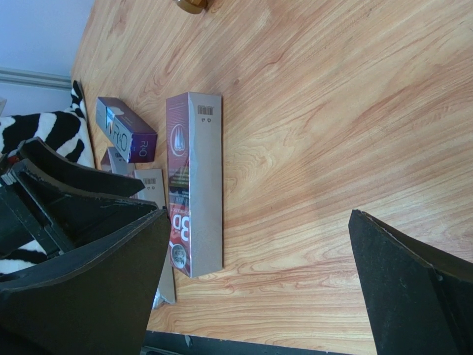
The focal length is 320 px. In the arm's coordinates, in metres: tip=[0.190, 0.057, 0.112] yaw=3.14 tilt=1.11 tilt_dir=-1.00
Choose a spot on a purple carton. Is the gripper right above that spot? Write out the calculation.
Purple carton: at (131, 133)
Going straight down, the gripper lands at: (372, 196)
Error right in the image ~ -0.353 m
Error up in the image ~ 0.069 m
Image right, in the arm's axes = (cos(yaw), sin(yaw)) = (cos(3.14), sin(3.14)) = (-1.000, 0.002)
Image up, in the arm's axes = (-sin(yaw), cos(yaw)) = (-0.002, -1.000)
Move = error right * image right + error up * image up = -0.353 * (-1.000, 0.002) + 0.069 * (-0.002, -1.000) = (0.353, -0.070) m
Goal = tip + move = (0.190, 0.057) + (0.353, -0.070) = (0.543, -0.013) m
Length of the move = sqrt(0.353**2 + (-0.070)**2) = 0.360 m
Lined up (within 0.02 m)? 0.360 >= 0.02, so no
